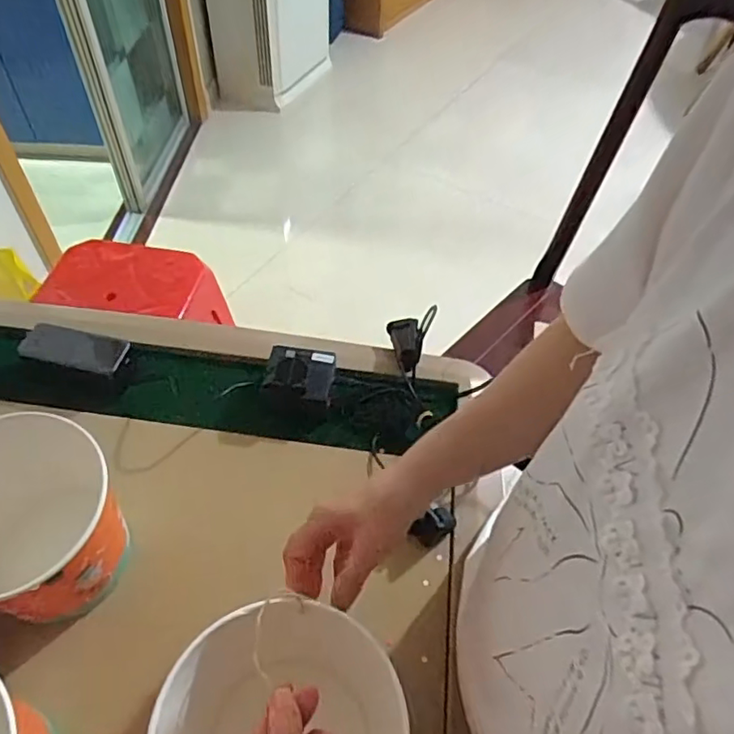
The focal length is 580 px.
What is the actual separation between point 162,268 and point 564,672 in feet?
3.08

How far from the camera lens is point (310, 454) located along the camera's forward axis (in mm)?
637

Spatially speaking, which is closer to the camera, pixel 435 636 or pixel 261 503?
pixel 435 636

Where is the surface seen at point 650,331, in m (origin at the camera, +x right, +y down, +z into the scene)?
(0.132, -0.016, 0.292)

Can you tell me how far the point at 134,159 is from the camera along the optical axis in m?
2.03

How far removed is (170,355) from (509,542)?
1.543 feet

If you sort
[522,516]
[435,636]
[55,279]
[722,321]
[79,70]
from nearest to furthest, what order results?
[722,321], [522,516], [435,636], [55,279], [79,70]

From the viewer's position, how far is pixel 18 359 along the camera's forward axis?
2.094 ft

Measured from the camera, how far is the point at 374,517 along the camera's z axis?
1.382 ft

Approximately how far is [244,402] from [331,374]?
104mm

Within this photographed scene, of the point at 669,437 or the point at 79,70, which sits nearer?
the point at 669,437

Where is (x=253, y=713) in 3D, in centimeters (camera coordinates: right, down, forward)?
(-9.1, 27.5, 44.8)

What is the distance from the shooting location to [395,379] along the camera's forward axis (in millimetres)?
685

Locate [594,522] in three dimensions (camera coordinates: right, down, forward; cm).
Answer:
(10.7, 7.5, 29.0)

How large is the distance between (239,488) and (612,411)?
0.43 metres

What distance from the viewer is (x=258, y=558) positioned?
60.3 cm

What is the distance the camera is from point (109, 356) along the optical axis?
664mm

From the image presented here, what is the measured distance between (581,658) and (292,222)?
1.97m

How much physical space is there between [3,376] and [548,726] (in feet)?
2.08

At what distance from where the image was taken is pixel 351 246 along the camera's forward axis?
230.3 centimetres

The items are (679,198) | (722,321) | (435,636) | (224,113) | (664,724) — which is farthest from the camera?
(224,113)

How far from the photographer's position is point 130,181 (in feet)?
6.58

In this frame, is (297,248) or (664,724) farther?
(297,248)
